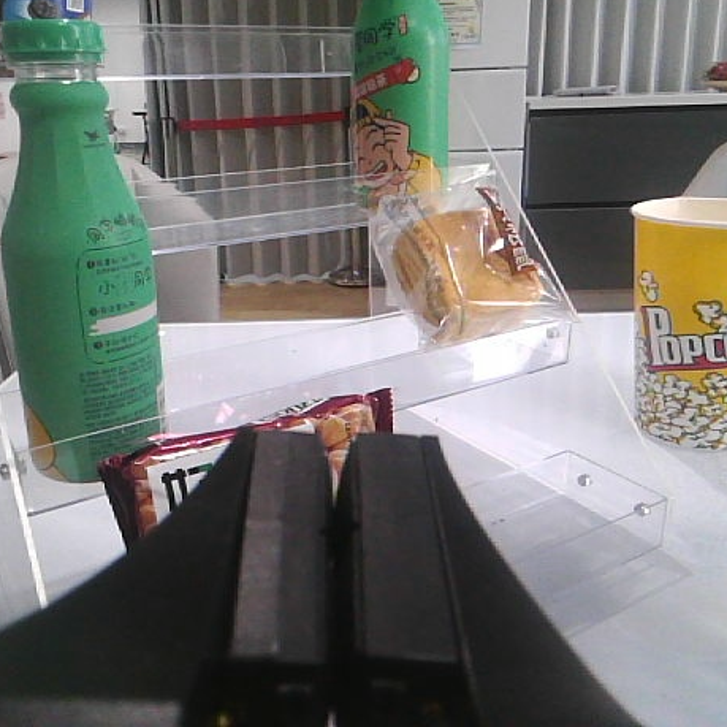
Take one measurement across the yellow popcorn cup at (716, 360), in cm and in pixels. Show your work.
Real size ≈ 19.8 cm
Edge pixels: (713, 449), (722, 199)
Size in pixels = sqrt((722 - 713)^2 + (449 - 199)^2) = 250 px
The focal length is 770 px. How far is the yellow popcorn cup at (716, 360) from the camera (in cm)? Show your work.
Distance from the camera = focal length * real size / size in pixels = 770 * 19.8 / 250 = 61.0 cm
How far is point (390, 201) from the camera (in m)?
0.488
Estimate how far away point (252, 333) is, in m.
0.908
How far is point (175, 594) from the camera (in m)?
0.076
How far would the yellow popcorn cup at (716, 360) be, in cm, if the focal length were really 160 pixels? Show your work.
Distance from the camera = focal length * real size / size in pixels = 160 * 19.8 / 250 = 12.7 cm
